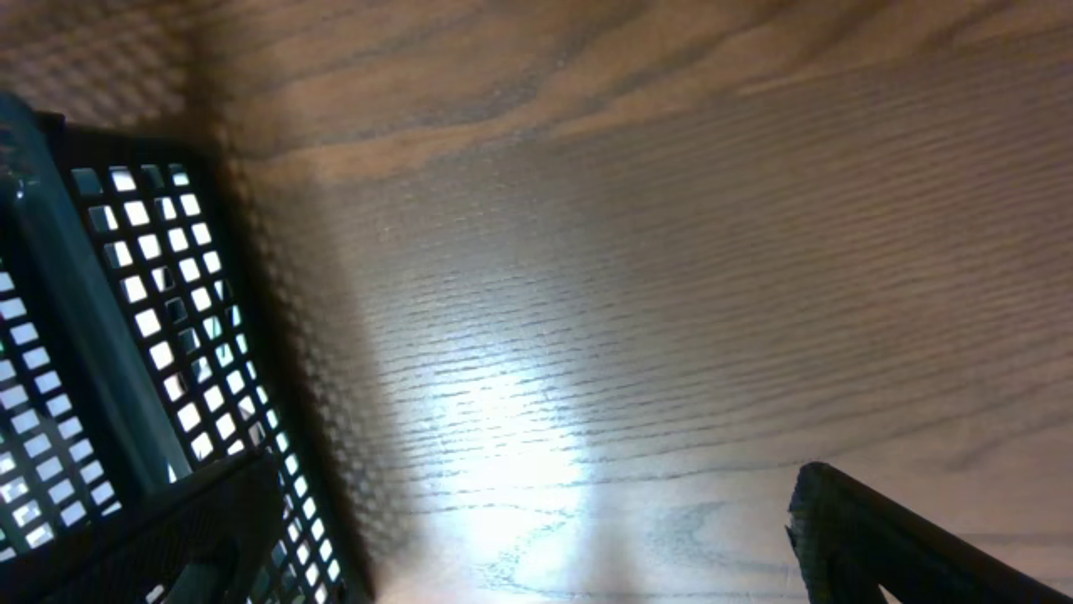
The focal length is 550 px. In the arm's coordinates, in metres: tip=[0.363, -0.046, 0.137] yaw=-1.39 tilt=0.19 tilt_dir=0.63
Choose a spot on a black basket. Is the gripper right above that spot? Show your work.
Black basket: at (143, 393)
Going straight down, the gripper lands at: (562, 293)
Error right in the picture ~ -0.133 m
Error up in the picture ~ -0.017 m
Picture right, in the arm's axes = (cos(yaw), sin(yaw)) = (cos(-1.39), sin(-1.39)) = (0.180, -0.984)
Picture up, in the arm's axes = (-sin(yaw), cos(yaw)) = (0.984, 0.180)
Move = error right * picture right + error up * picture up = -0.133 * (0.180, -0.984) + (-0.017) * (0.984, 0.180) = (-0.041, 0.128) m
Target = tip + move = (0.363, -0.046) + (-0.041, 0.128) = (0.322, 0.082) m
Length of the move = sqrt((-0.041)**2 + 0.128**2) = 0.134 m
Lined up (within 0.02 m)? 0.134 >= 0.02, so no
